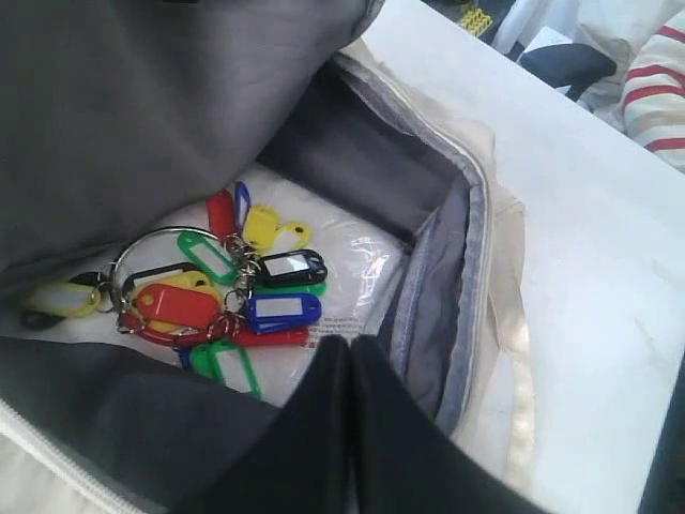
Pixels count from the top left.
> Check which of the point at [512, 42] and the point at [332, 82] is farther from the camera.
the point at [512, 42]
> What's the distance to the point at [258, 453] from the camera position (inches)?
2.9 in
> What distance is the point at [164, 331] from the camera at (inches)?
11.5 in
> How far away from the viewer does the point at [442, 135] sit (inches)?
14.1 in
